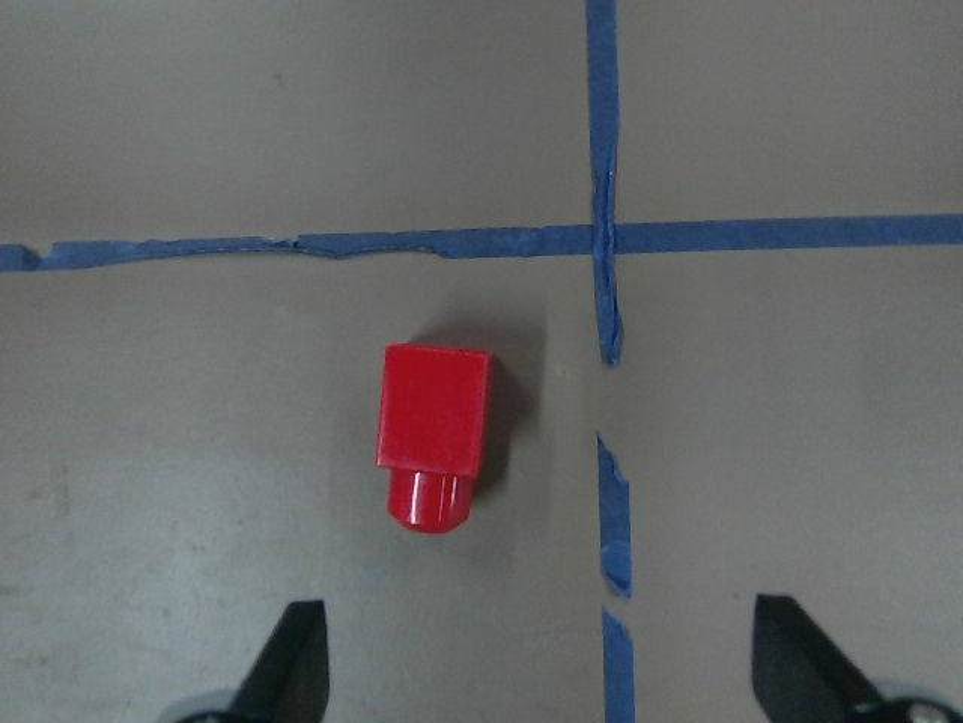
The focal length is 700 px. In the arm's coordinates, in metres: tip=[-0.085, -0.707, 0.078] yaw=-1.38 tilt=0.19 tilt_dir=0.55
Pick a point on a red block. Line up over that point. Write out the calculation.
Red block: at (437, 384)
Spot straight below the gripper: (536, 545)
Offset right in the picture ≈ -0.028 m
Offset up in the picture ≈ 0.054 m
Picture right, in the arm's axes = (cos(yaw), sin(yaw)) = (cos(-1.38), sin(-1.38)) = (0.190, -0.982)
Picture up, in the arm's axes = (-sin(yaw), cos(yaw)) = (0.982, 0.190)
Move = offset right * picture right + offset up * picture up = -0.028 * (0.190, -0.982) + 0.054 * (0.982, 0.190) = (0.048, 0.038) m
Goal = tip + move = (-0.085, -0.707) + (0.048, 0.038) = (-0.037, -0.669) m
Length of the move = sqrt(0.048^2 + 0.038^2) = 0.061 m
Lined up before moving (within 0.02 m)? 0.061 >= 0.02, so no
